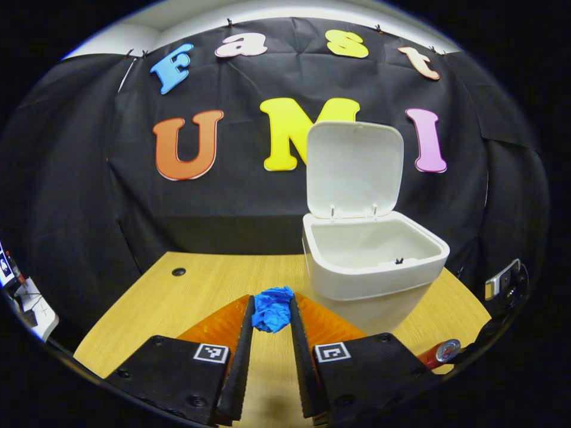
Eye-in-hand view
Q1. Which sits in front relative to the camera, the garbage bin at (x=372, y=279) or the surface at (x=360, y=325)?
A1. garbage bin at (x=372, y=279)

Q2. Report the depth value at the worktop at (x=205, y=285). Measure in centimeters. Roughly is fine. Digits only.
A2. 49

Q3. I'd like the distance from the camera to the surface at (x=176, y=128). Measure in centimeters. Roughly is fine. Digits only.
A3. 56

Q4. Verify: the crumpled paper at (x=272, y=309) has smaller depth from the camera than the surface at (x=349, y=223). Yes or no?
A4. Yes

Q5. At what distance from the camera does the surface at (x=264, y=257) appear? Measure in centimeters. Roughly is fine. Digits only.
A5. 68

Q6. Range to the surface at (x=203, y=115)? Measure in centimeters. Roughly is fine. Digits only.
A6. 55

